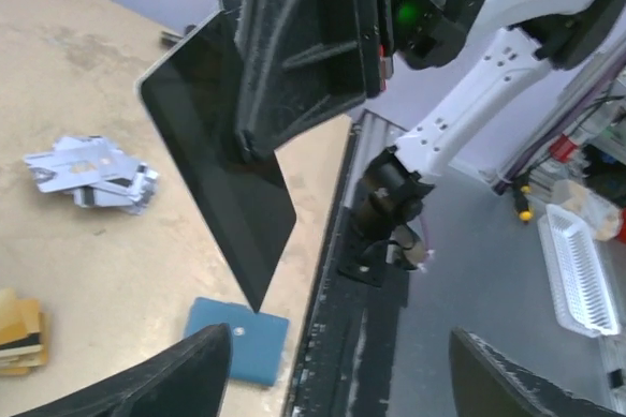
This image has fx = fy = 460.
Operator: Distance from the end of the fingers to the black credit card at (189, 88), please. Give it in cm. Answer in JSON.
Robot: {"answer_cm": 8.4}
